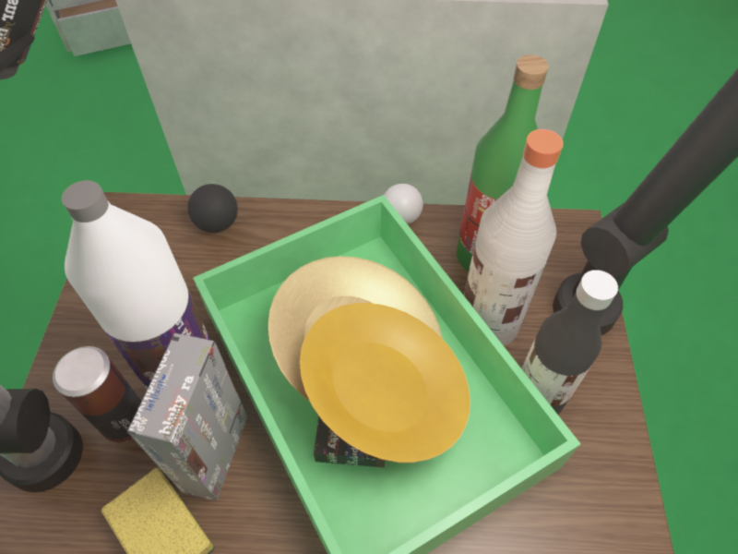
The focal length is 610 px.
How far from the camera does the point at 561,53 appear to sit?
978mm

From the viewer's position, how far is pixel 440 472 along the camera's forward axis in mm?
660

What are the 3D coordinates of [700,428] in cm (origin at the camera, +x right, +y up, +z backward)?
(79.9, -36.5, -147.5)

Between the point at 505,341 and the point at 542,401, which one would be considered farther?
the point at 505,341

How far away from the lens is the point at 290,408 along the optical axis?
70.2cm

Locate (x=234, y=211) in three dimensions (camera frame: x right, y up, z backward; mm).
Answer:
(-181, 88, -825)

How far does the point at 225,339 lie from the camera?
671 millimetres

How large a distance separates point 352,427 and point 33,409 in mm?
307

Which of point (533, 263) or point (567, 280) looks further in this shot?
point (567, 280)

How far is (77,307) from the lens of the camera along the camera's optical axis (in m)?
0.783

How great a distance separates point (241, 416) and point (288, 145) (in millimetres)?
641

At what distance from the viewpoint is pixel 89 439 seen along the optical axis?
0.685m

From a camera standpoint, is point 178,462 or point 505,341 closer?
point 178,462

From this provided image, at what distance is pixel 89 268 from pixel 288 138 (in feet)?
2.316

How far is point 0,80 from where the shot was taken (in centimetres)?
222.6

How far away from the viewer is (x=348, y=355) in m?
0.666

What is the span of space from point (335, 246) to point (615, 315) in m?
0.358
